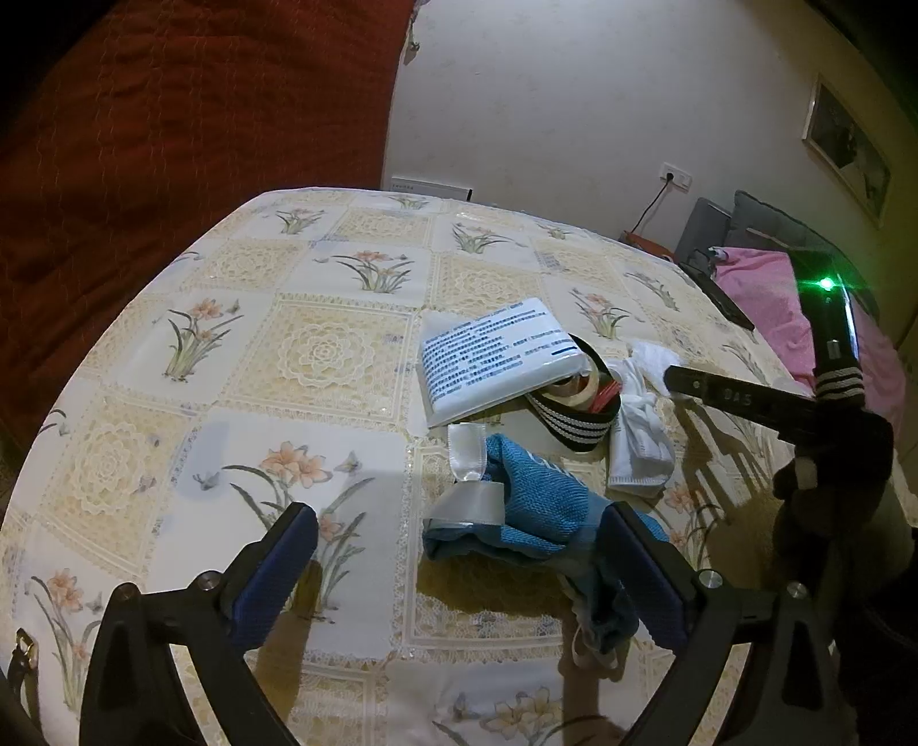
Operator: What's the physical length of the white printed packet, in cm?
Robot: Best guess, 7.7 cm.
Operator: Find the depth of the black striped round holder. [cm]
Robot: I'd say 17.8 cm.
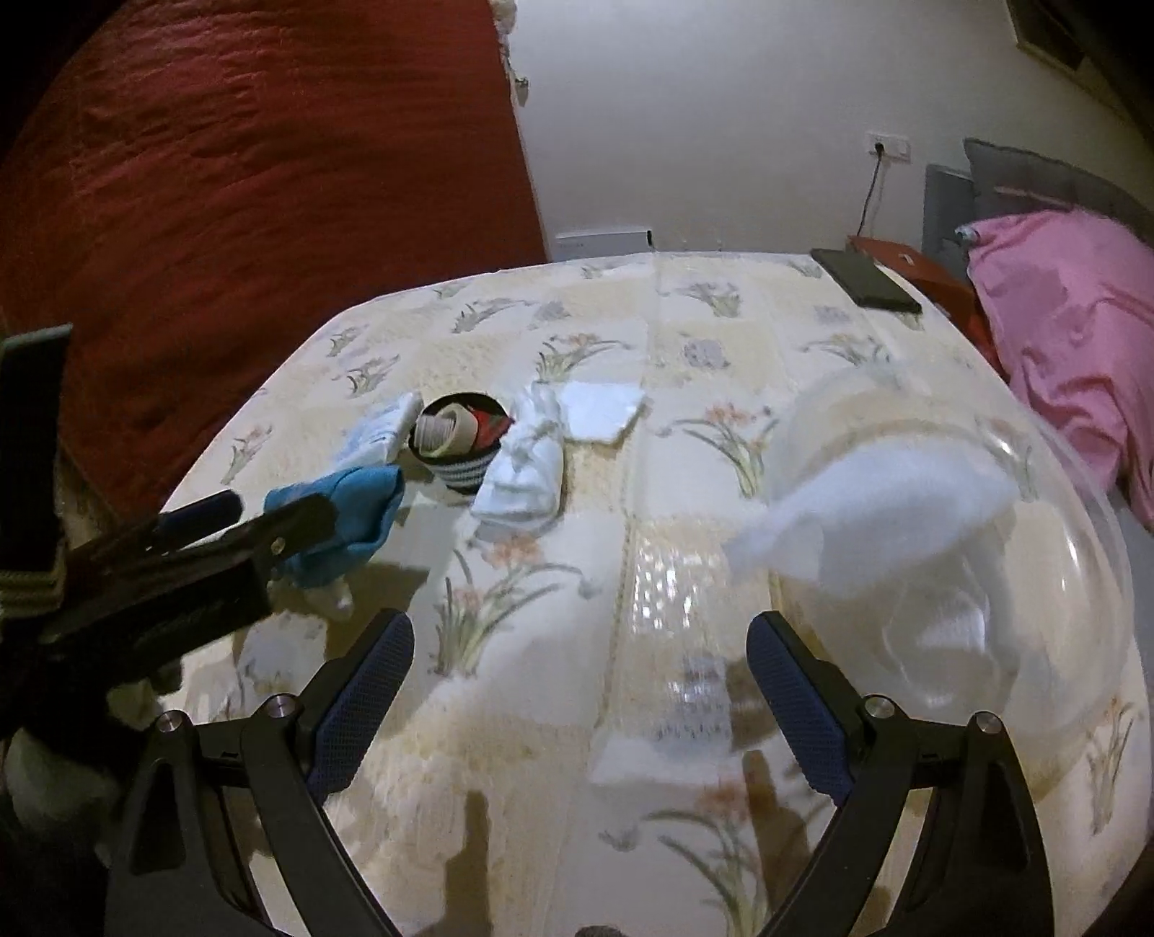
Operator: Find the depth of the white soft cloth seen at column 518, row 496. [cm]
Robot: I'd say 21.3 cm.
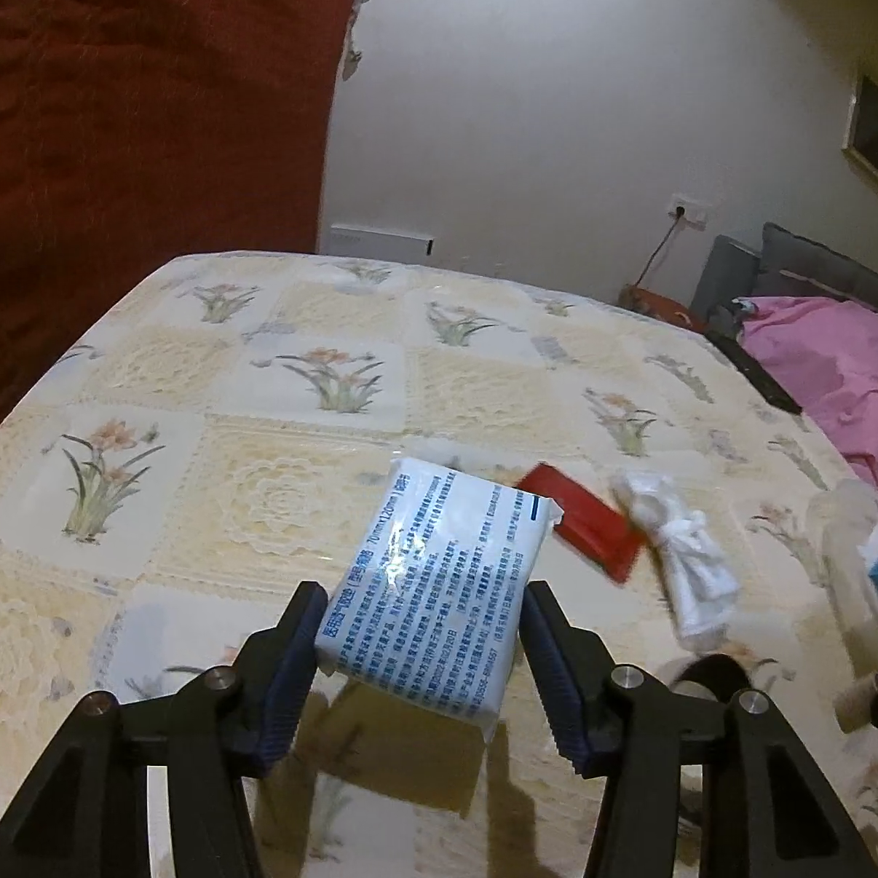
Operator: Find the depth of the red packet seen at column 592, row 528. [cm]
Robot: I'd say 20.5 cm.
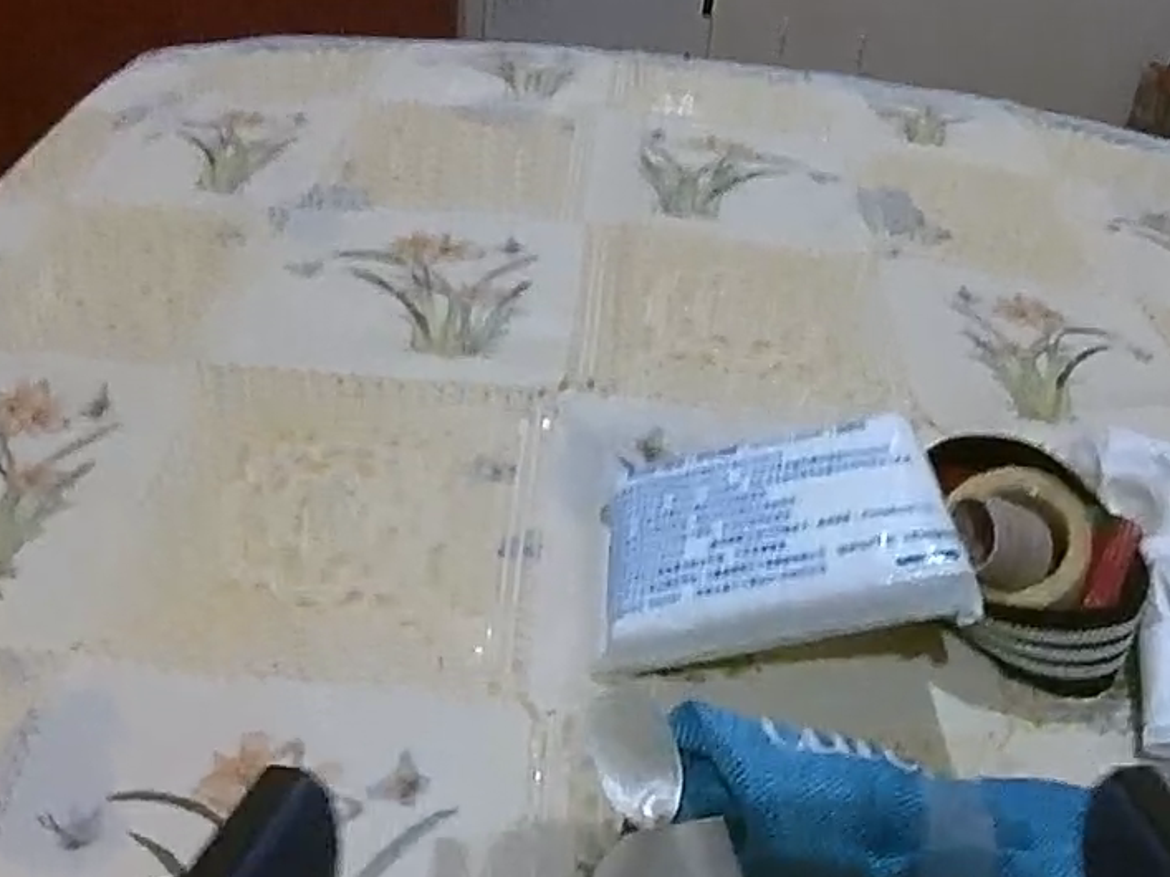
Operator: Find the depth of the white plastic packet seen at column 824, row 533. [cm]
Robot: I'd say 21.3 cm.
